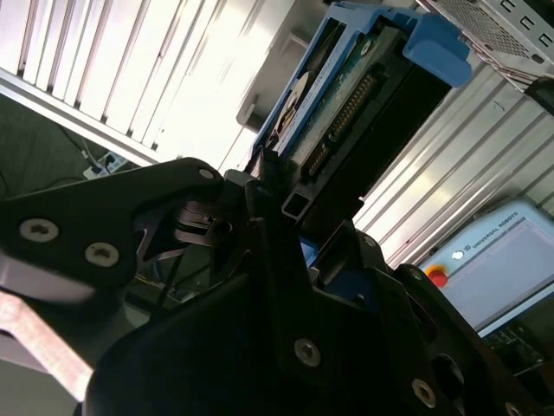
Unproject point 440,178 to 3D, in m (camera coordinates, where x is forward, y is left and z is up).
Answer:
(0.526, -0.254, 0.042)

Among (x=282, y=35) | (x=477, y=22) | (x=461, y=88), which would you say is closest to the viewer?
(x=477, y=22)

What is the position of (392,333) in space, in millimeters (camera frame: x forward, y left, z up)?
(80, -27, -30)

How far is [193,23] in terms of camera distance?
43.0 cm

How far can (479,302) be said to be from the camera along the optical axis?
616 millimetres

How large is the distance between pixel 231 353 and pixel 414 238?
579mm

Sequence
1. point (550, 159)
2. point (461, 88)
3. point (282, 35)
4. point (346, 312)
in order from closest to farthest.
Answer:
point (346, 312)
point (282, 35)
point (461, 88)
point (550, 159)

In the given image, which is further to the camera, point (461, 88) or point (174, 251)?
point (461, 88)

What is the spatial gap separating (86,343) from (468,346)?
0.313ft

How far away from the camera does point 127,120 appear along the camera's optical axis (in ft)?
1.64

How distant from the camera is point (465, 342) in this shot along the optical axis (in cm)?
9.6

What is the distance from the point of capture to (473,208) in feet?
1.81

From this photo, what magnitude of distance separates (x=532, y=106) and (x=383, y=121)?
1.589ft

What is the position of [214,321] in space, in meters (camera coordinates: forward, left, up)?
(0.070, 0.012, -0.023)

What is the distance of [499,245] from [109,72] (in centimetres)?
64.0

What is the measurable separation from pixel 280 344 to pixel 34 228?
0.05 meters

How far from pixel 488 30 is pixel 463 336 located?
0.32 m

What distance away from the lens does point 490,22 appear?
28.5 centimetres

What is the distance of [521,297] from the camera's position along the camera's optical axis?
2.003ft

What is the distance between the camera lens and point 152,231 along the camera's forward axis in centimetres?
9.5

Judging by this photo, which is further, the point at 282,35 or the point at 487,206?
the point at 487,206

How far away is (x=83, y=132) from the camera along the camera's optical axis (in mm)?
510

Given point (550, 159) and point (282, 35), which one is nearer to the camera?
point (282, 35)
